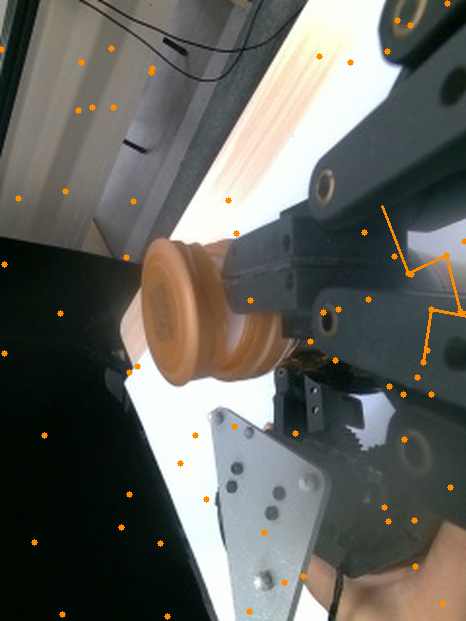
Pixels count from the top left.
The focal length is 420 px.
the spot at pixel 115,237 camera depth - 196.9 centimetres.
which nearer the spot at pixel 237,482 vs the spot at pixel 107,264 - The spot at pixel 237,482.
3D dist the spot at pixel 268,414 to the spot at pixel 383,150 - 36.9 centimetres.
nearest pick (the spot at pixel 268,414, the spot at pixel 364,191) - The spot at pixel 364,191.
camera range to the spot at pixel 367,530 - 16.0 centimetres.
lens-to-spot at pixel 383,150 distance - 5.7 centimetres.
